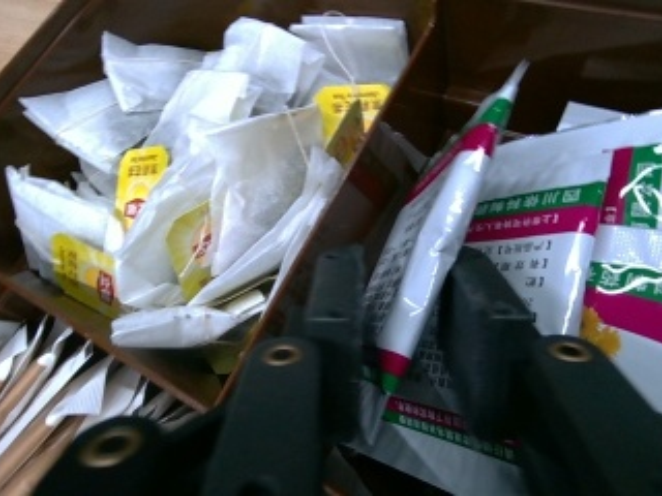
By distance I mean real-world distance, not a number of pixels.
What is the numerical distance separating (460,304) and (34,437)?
11.9 centimetres

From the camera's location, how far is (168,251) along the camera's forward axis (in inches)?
4.96

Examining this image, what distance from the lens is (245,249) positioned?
126 mm

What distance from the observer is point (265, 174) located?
0.130 metres

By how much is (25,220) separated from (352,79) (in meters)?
0.117

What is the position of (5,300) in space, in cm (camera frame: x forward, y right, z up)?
(16.5, -11.4, -1.9)

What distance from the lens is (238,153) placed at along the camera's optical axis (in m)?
0.127

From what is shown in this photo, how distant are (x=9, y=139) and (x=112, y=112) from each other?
0.035 m

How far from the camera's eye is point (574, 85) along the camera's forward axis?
5.09 inches

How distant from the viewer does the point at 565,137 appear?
117 mm

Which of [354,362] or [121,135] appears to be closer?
[354,362]

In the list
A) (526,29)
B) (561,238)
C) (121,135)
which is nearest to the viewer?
(561,238)

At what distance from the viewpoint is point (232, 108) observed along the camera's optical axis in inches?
5.30

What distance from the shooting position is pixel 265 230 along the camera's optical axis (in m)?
0.129

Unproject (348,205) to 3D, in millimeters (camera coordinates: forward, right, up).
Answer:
(120, 5, 11)

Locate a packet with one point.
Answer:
[435, 234]

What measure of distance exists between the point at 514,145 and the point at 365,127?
44mm

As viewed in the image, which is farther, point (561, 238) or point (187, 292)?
point (187, 292)
